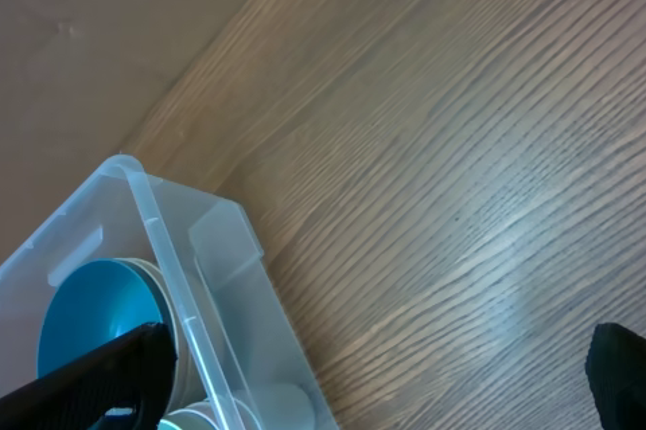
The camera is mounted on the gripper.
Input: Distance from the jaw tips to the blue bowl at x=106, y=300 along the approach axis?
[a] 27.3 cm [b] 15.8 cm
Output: a
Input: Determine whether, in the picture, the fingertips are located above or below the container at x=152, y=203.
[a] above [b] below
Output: b
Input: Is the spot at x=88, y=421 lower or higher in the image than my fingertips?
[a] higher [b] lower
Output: b
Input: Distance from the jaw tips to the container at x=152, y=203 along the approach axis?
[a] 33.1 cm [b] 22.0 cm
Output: b
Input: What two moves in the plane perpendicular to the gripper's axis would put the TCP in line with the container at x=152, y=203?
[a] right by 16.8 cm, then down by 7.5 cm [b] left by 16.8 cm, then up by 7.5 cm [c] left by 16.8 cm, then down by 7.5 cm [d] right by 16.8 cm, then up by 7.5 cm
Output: c
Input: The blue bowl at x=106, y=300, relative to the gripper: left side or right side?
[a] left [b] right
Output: a
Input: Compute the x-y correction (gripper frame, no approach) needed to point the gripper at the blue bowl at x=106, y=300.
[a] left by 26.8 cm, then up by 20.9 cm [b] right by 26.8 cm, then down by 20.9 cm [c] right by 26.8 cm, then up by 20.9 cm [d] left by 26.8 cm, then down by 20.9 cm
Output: d
